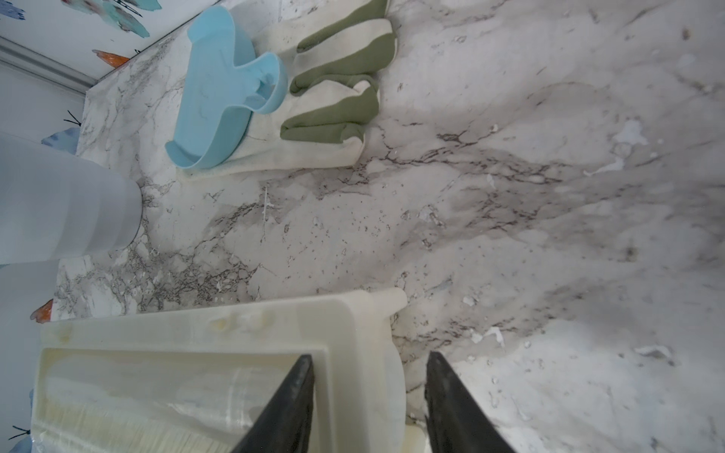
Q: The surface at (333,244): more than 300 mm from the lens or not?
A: no
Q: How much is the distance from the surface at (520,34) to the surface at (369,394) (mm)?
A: approximately 188 mm
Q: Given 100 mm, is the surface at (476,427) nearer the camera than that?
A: yes
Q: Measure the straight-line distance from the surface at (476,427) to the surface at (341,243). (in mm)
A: approximately 136 mm
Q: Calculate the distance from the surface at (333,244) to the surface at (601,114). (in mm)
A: approximately 167 mm
